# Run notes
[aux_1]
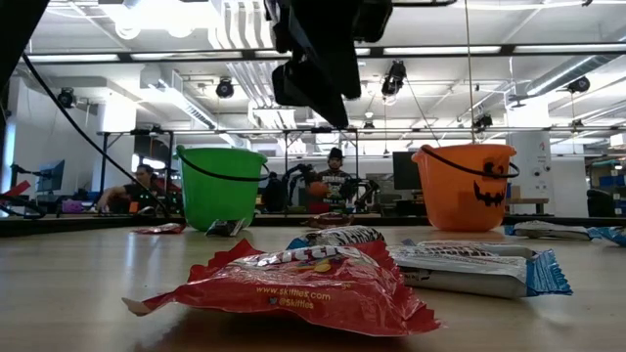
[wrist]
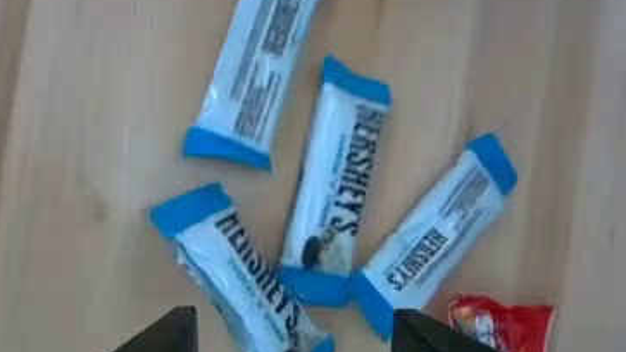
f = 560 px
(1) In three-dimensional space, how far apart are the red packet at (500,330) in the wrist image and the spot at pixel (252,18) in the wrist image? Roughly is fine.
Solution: 165 millimetres
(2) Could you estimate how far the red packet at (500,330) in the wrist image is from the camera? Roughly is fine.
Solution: 244 millimetres
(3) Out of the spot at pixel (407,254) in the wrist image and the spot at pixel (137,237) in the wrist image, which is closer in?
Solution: the spot at pixel (137,237) in the wrist image
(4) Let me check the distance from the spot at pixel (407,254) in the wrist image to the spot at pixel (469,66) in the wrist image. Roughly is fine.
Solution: 89 millimetres
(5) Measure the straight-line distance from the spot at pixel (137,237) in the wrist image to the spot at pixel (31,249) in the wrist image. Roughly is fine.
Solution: 37 millimetres
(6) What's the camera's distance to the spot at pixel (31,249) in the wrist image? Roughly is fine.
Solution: 184 millimetres
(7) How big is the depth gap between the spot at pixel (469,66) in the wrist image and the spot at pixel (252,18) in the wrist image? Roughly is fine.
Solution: 47 millimetres
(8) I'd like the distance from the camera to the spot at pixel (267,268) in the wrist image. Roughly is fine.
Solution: 204 millimetres
